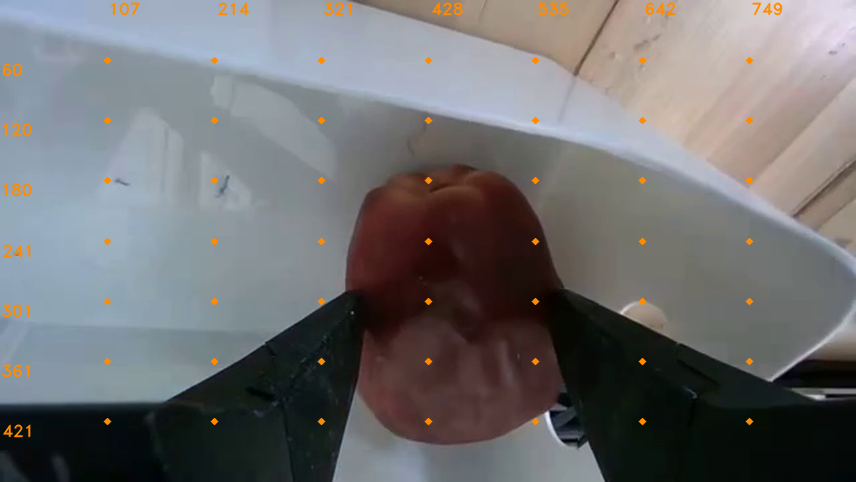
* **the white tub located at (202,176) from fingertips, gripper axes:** Left by 7 cm, up by 3 cm, forward by 2 cm.
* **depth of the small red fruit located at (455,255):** 10 cm.
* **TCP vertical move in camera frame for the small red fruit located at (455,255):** Up.
